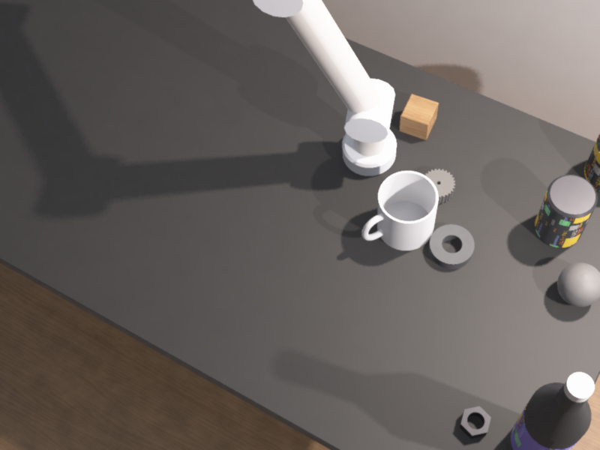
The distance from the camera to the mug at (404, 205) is 5 ft.
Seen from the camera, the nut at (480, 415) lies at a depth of 4 ft.
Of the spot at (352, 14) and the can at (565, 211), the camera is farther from the spot at (352, 14).
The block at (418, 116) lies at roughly 5 ft from the camera.
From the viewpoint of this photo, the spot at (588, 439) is 6 ft away.
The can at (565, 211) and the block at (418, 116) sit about 1 ft from each other.
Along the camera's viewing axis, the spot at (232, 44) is 5 ft out.
